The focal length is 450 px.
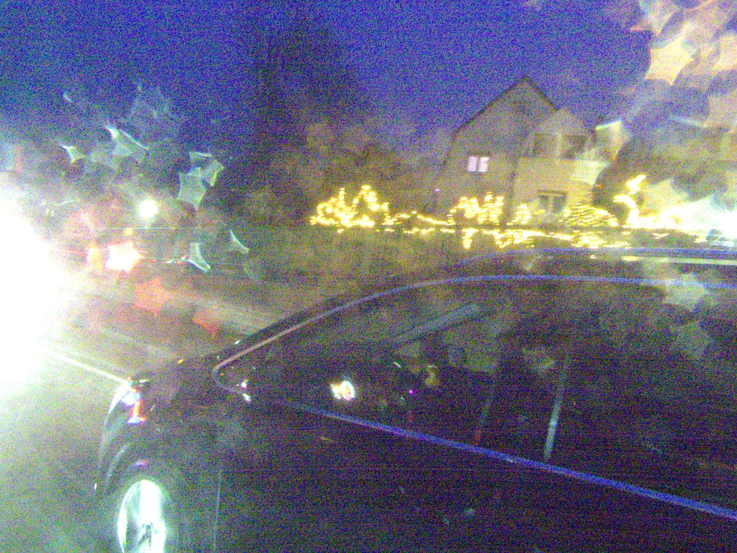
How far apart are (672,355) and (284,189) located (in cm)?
3410

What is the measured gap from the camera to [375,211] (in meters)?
18.0

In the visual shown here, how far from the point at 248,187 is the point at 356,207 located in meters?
20.7

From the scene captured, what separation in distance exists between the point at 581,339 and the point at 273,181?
115 feet

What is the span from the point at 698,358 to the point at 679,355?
0.05m

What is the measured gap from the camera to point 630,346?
4.05ft

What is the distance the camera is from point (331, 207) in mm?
18849

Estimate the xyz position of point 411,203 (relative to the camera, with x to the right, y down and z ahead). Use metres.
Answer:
(1.74, -2.90, 18.85)

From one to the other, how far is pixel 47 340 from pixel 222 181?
108 feet

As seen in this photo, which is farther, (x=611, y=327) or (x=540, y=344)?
(x=540, y=344)

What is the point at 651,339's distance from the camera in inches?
47.1

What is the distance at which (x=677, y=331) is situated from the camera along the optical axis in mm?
1199

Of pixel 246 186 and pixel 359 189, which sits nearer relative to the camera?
pixel 359 189

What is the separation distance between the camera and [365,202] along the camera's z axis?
18.3m

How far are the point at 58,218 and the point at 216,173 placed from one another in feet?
168

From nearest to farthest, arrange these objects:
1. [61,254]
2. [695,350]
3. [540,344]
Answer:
1. [695,350]
2. [540,344]
3. [61,254]

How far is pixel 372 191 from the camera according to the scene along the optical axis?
1794cm

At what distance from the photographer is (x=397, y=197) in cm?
1909

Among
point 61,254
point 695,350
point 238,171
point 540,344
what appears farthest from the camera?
point 238,171

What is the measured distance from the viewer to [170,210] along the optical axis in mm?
50104

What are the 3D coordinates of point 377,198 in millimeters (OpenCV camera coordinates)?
(337, -2930, 17922)

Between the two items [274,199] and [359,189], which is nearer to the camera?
[359,189]

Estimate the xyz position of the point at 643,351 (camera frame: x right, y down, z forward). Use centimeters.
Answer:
(74, 19, 122)
